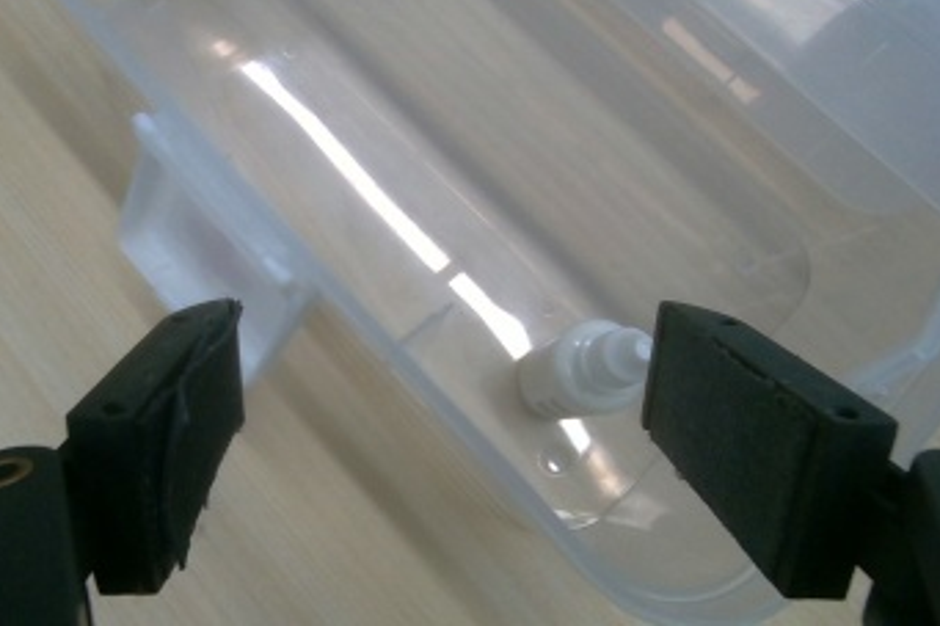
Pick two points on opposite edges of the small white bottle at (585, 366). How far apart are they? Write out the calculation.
True span: about 3.0 cm
Endpoints: (582, 324), (589, 415)
Apparent span = sqrt((589 - 582)^2 + (415 - 324)^2) = 91 px
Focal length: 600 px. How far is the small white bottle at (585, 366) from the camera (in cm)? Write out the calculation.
Depth = focal length * true span / apparent span = 600 * 3.0 / 91 = 19.8 cm
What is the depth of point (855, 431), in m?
0.064
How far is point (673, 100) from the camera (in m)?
0.276
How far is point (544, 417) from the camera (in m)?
0.237
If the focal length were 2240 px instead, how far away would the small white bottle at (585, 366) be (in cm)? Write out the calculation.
Depth = focal length * true span / apparent span = 2240 * 3.0 / 91 = 73.8 cm
